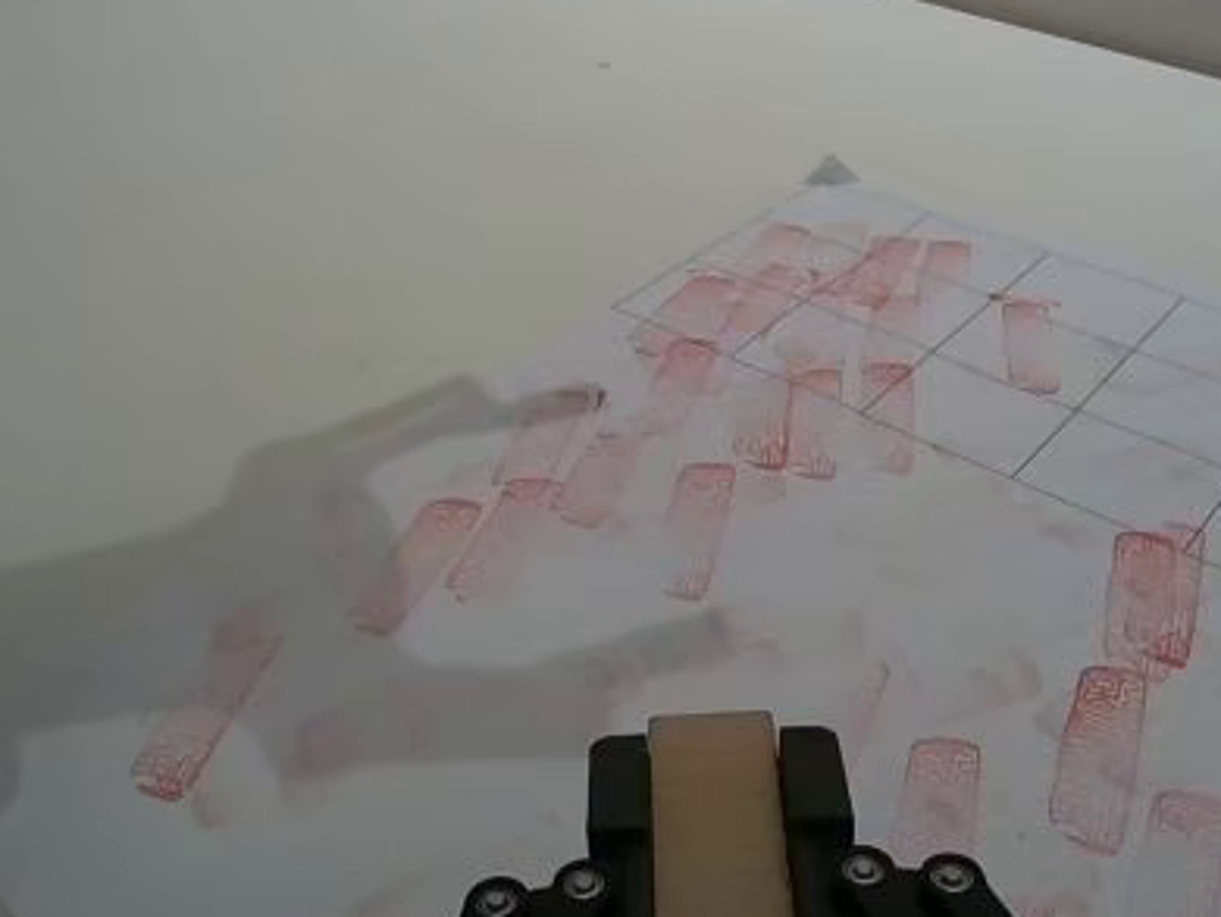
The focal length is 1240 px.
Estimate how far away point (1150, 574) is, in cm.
24.4
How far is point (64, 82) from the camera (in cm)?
45.8
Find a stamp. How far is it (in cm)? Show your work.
Position in the image: (1181, 855)
Endpoints: (1127, 898), (1220, 913)
Span in pixels = sqrt((1220 - 1127)**2 + (913 - 898)**2) = 94 px
Actual span ~ 1.4 cm
Depth = focal length * actual span / span in pixels = 1240 * 1.4 / 94 = 18.5 cm
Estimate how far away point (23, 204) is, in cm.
37.9
